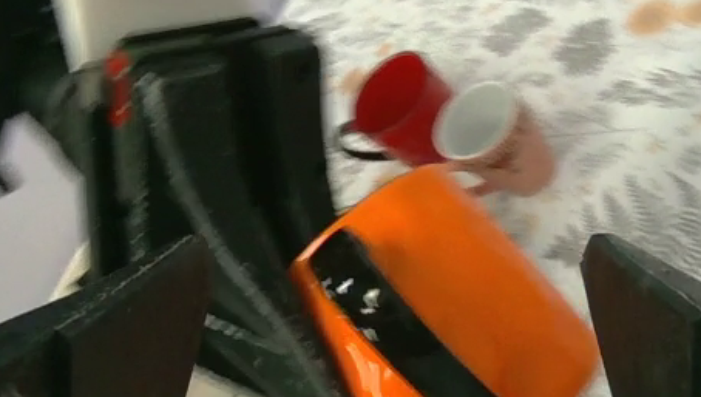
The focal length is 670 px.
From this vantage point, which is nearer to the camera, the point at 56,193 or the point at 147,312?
the point at 147,312

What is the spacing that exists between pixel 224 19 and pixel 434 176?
8.3 centimetres

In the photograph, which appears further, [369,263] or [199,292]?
[369,263]

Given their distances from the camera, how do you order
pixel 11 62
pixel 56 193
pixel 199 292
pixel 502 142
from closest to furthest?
pixel 199 292
pixel 11 62
pixel 502 142
pixel 56 193

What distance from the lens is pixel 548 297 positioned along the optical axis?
200 mm

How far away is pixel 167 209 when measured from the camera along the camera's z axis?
0.642ft

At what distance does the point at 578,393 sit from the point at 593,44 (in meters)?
0.448

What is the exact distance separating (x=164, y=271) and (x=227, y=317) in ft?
0.275

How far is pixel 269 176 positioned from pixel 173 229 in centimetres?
3.2

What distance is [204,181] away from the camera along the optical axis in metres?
0.184

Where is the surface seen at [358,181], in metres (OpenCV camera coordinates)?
(0.010, -0.018, 0.698)

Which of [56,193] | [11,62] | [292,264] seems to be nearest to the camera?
[292,264]

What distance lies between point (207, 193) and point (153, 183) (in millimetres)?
17

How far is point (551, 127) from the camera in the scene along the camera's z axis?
556 millimetres

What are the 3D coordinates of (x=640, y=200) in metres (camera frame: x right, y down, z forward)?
(0.211, 0.001, 0.472)

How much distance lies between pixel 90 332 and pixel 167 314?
0.030m

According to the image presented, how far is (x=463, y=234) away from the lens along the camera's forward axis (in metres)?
0.203

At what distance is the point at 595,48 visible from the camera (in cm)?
56.4

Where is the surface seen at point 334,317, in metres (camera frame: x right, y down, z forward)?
(-0.004, 0.033, 0.187)

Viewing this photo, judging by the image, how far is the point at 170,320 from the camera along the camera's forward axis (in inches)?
5.05

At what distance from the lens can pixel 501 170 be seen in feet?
1.626

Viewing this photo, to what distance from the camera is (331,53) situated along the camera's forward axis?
0.854 meters

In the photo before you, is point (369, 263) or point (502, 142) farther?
point (502, 142)
